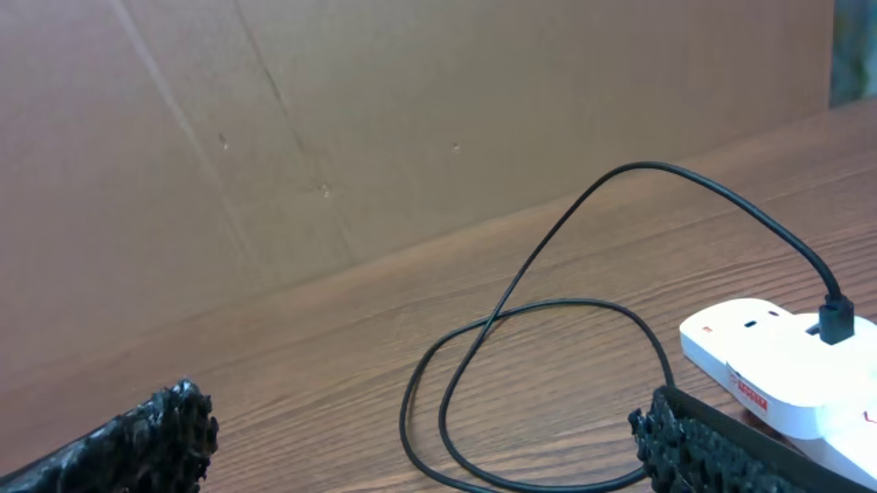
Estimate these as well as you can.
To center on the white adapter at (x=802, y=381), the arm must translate right.
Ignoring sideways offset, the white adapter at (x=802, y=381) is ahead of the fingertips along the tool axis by 9.5 cm.
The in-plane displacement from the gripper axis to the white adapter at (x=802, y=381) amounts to 17.7 cm right and 7.7 cm down.
